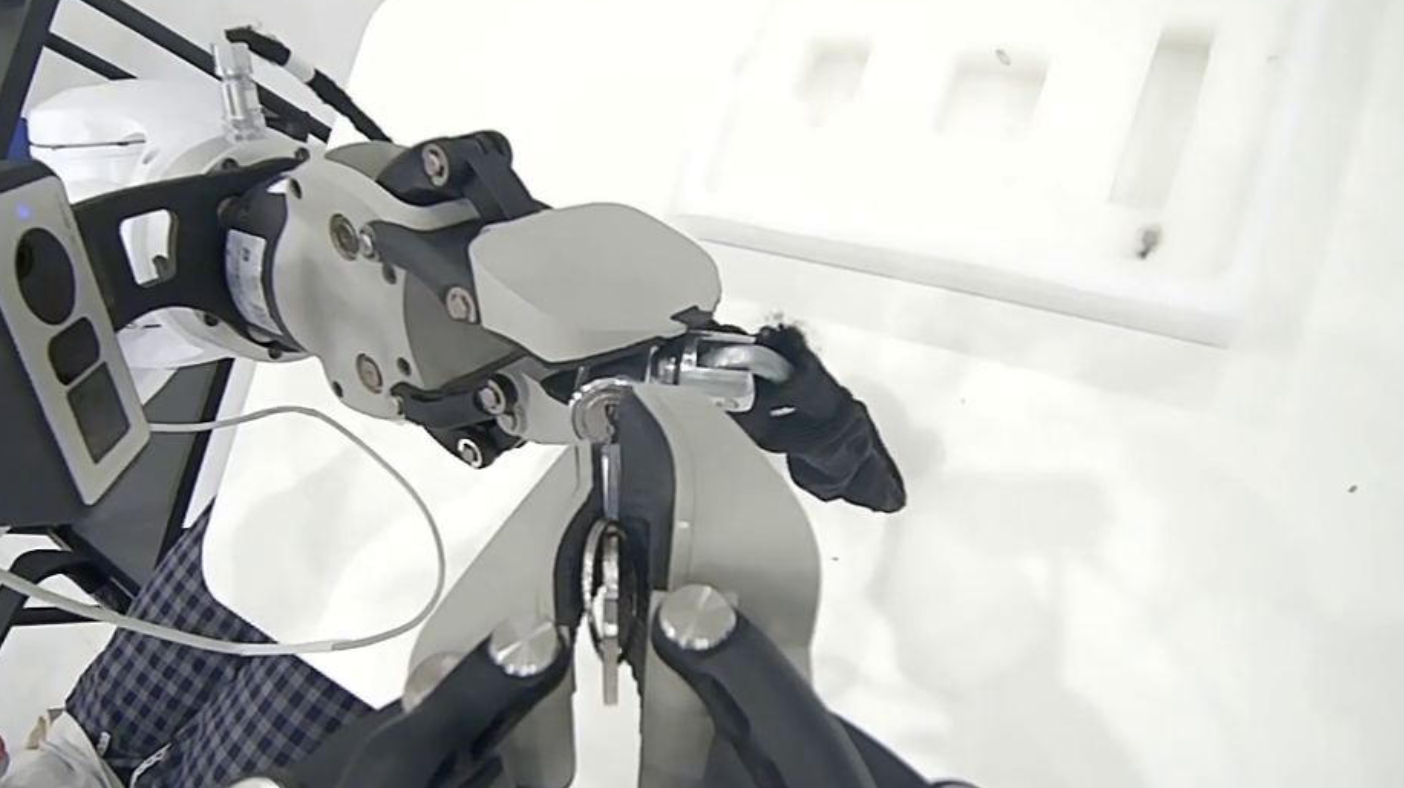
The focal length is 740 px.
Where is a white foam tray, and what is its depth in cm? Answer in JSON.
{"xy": [1048, 107], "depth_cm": 37.4}
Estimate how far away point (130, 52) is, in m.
1.990
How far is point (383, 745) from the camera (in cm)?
7.6
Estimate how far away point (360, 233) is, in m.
0.180
